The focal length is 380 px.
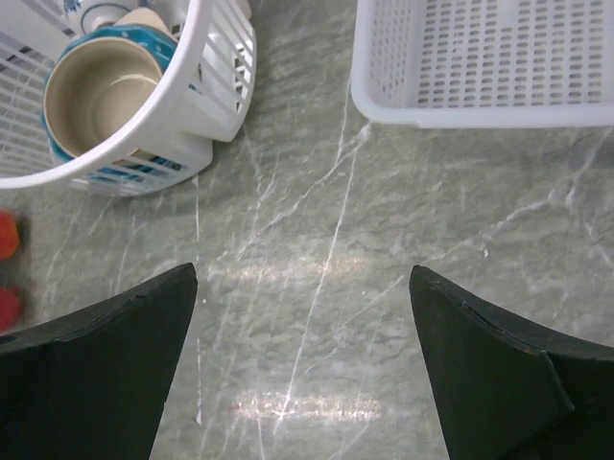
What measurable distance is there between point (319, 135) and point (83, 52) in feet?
0.929

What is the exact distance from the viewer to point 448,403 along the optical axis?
0.108 meters

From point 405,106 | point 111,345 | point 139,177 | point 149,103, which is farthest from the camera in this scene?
point 139,177

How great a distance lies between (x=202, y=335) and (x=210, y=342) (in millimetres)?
14

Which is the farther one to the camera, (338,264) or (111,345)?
(338,264)

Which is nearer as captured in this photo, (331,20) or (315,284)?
(315,284)

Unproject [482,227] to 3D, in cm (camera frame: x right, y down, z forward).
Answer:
(16.8, -0.1, 37.6)

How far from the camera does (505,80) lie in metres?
0.387

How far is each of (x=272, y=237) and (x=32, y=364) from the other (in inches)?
15.28

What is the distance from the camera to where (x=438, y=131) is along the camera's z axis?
1.329 feet

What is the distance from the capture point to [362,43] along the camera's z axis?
342mm

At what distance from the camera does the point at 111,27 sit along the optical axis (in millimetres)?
447

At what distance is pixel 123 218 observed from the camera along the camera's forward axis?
0.540 metres

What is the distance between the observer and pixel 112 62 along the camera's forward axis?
444 mm

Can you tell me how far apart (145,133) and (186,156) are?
88mm

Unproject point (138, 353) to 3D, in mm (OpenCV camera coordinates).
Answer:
(-49, 35, 104)

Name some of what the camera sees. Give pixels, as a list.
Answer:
- perforated tray [481,105]

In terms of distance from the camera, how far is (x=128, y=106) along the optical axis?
46.8 cm
